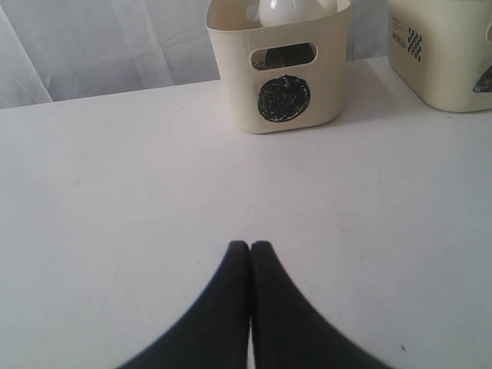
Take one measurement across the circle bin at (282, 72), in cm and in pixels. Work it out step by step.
True span ≈ 15.8 cm
Edges: (218, 66), (345, 66)
Span in the image = 345 - 218 = 127 px
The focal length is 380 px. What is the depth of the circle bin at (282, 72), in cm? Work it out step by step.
Distance = focal length · true span / span in the image = 380 · 15.8 / 127 = 47.3 cm
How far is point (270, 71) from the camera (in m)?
0.447
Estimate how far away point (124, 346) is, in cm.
28.1
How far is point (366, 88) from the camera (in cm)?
58.7
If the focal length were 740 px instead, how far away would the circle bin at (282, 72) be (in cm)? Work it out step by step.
Distance = focal length · true span / span in the image = 740 · 15.8 / 127 = 92.1 cm
